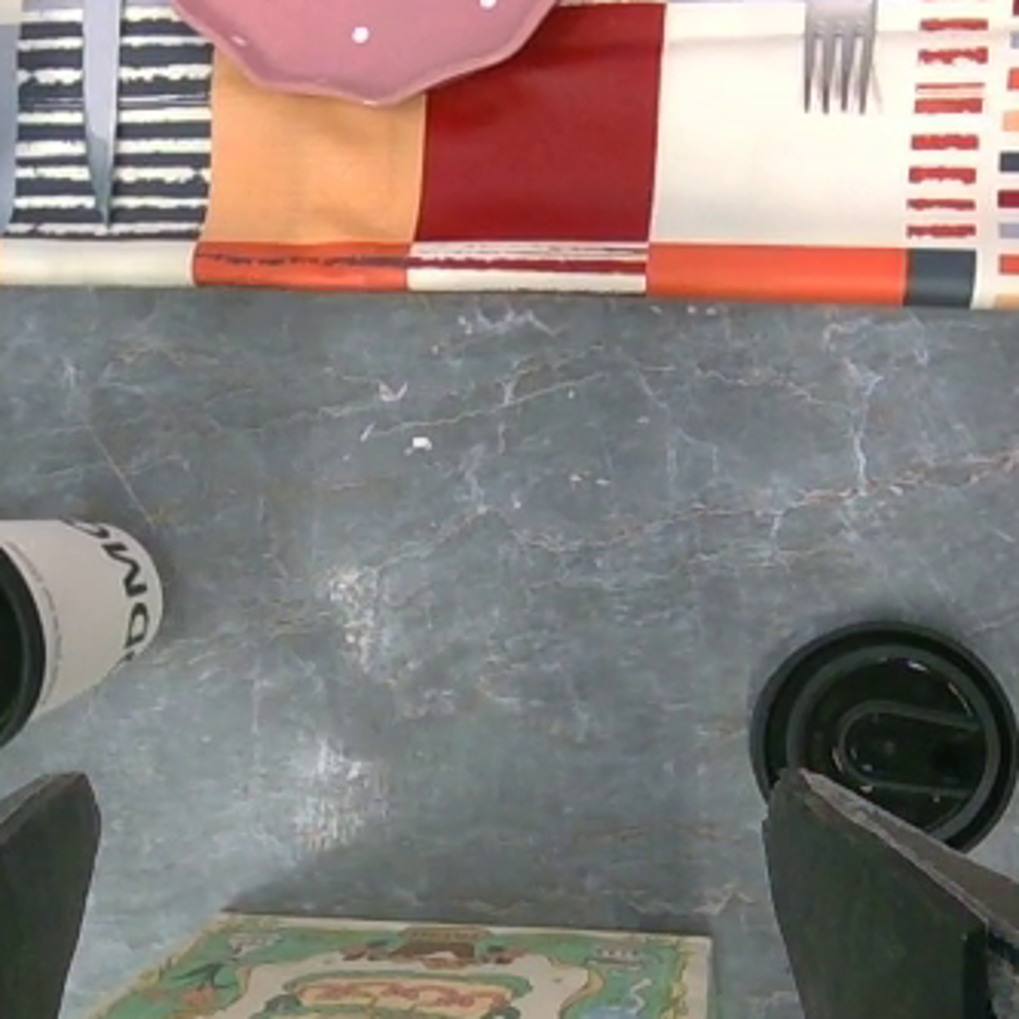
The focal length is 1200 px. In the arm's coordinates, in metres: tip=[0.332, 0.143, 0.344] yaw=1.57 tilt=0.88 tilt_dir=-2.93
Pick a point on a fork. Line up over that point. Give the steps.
Fork: at (839, 13)
Where the gripper would land: (643, 669)
Gap right in the image ≈ 0.075 m
Gap up in the image ≈ 0.243 m
Image right, in the arm's axes = (cos(yaw), sin(yaw)) = (cos(1.57), sin(1.57)) = (0.001, 1.000)
Image up, in the arm's axes = (-sin(yaw), cos(yaw)) = (-1.000, 0.001)
Move = gap right × image right + gap up × image up = 0.075 × (0.001, 1.000) + 0.243 × (-1.000, 0.001) = (-0.243, 0.075) m
Target = tip + move = (0.332, 0.143) + (-0.243, 0.075) = (0.089, 0.218) m
Distance to move = √((-0.243)² + 0.075²) = 0.254 m
Already lined up (within 0.02 m)? 0.254 ≥ 0.02, so no
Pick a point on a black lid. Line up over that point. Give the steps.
Black lid: at (888, 711)
Where the gripper would land: (643, 669)
Gap right in the image ≈ 0.087 m
Gap up in the image ≈ -0.012 m
Image right, in the arm's axes = (cos(yaw), sin(yaw)) = (cos(1.57), sin(1.57)) = (0.001, 1.000)
Image up, in the arm's axes = (-sin(yaw), cos(yaw)) = (-1.000, 0.001)
Move = gap right × image right + gap up × image up = 0.087 × (0.001, 1.000) + (-0.012) × (-1.000, 0.001) = (0.012, 0.087) m
Target = tip + move = (0.332, 0.143) + (0.012, 0.087) = (0.344, 0.230) m
Distance to move = √(0.012² + 0.087²) = 0.088 m
Already lined up (within 0.02 m)? 0.088 ≥ 0.02, so no
